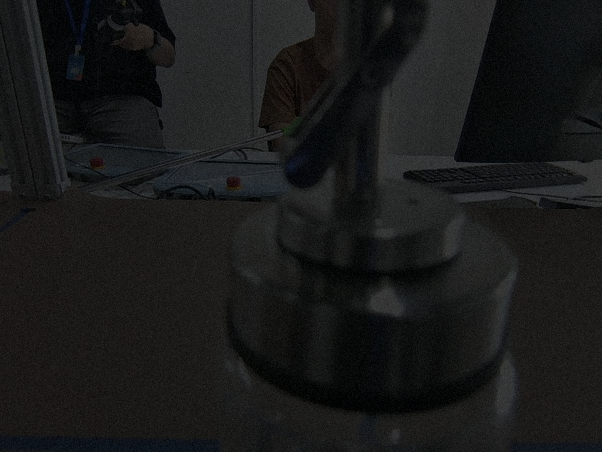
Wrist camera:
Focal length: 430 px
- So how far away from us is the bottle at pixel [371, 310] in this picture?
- 17.0 cm.
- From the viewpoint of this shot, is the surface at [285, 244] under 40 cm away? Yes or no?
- Yes.
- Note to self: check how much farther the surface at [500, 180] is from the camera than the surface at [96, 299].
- 63.4 cm.
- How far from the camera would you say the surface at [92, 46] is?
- 151.2 cm.
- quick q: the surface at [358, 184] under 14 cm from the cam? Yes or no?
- No.
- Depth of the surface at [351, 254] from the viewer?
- 18.4 cm.
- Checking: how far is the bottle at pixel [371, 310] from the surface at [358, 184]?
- 5.5 cm.
